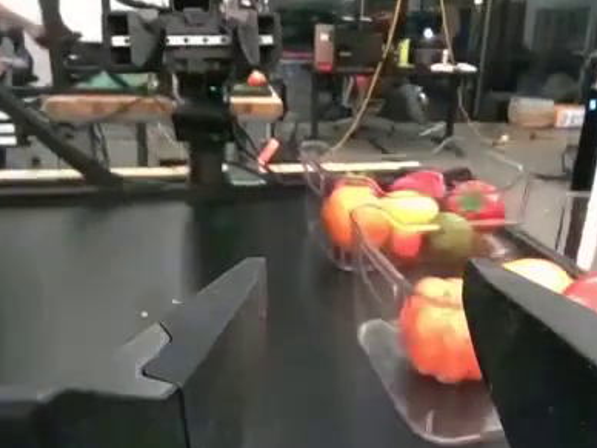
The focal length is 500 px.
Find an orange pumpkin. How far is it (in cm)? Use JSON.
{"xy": [433, 325], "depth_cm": 35.0}
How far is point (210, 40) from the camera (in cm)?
54.4
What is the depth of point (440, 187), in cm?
63.8
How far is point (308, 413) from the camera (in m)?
0.33
